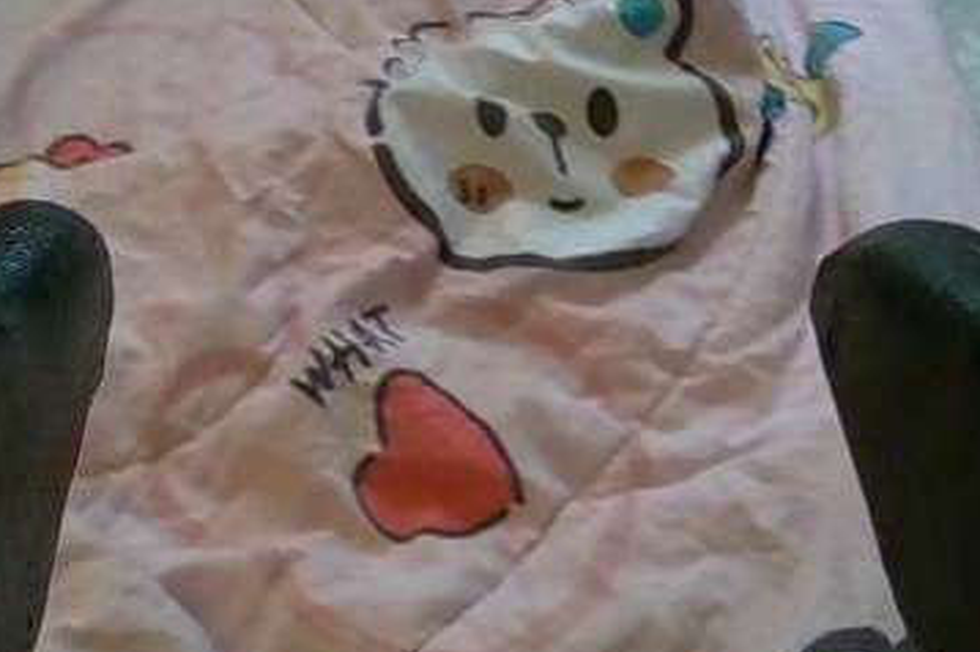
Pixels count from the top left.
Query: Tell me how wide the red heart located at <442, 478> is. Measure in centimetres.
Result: 5.8 centimetres
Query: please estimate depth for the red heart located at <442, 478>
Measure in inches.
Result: 17.5 inches
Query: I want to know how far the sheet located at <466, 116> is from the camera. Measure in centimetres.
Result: 55.9 centimetres
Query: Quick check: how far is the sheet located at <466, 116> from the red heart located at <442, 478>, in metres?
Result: 0.194 metres
